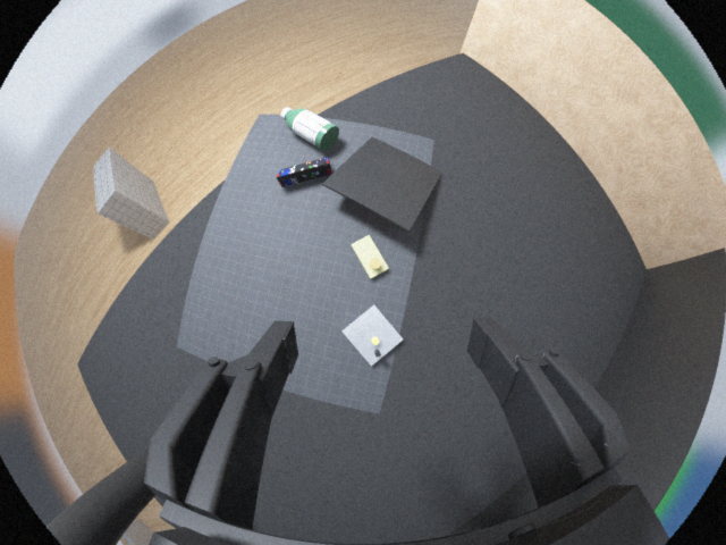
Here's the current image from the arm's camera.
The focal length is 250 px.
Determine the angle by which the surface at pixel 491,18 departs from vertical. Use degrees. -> 0
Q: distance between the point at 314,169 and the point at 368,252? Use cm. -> 19
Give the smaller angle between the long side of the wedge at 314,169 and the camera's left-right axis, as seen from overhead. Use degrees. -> 15
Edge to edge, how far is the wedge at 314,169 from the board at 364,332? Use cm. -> 28
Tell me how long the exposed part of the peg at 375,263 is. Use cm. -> 1
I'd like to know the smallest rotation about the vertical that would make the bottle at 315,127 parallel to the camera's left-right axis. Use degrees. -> 39
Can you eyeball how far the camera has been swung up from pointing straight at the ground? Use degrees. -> 10
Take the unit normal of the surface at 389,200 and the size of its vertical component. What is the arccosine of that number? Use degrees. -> 17
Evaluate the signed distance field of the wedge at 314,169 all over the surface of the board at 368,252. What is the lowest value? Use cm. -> 16
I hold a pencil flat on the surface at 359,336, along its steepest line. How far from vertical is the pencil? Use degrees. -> 90
